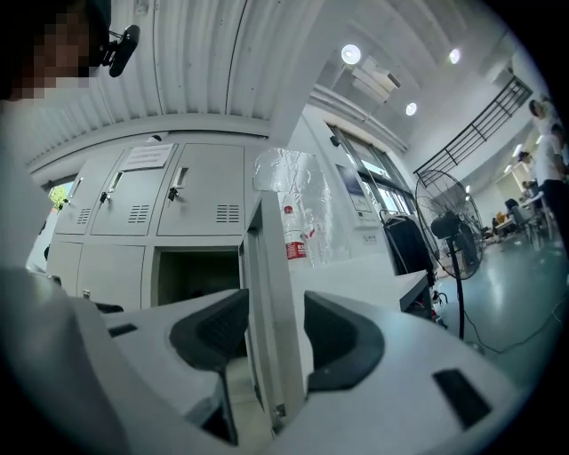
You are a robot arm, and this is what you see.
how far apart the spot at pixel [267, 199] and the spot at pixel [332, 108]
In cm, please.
447.2 cm
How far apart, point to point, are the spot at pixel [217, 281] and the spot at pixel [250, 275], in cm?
54.1 cm
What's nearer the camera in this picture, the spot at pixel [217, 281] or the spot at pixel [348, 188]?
the spot at pixel [217, 281]
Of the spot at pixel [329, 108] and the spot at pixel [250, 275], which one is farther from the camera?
the spot at pixel [329, 108]
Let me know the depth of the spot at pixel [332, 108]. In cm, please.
285.5 cm
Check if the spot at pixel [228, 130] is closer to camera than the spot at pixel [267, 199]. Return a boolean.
false
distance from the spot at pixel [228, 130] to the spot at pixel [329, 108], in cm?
333.2 cm
